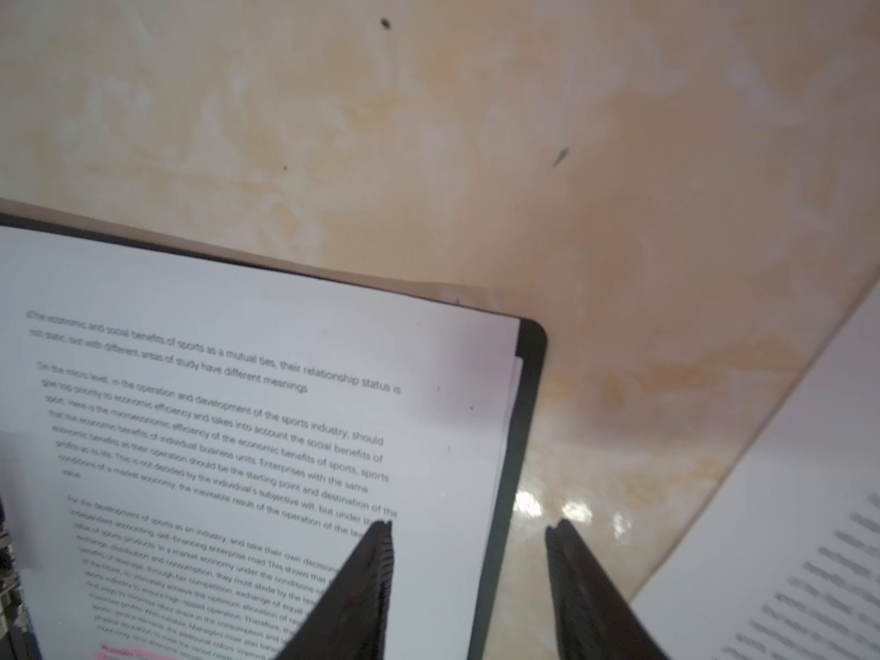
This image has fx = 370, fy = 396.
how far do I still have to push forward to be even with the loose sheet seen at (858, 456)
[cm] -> about 1.1 centimeters
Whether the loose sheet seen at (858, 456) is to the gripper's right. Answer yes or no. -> yes
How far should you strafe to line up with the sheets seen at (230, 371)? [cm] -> left 8.1 centimeters
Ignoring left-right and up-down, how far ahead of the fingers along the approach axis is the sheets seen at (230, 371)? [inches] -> about 1.9 inches
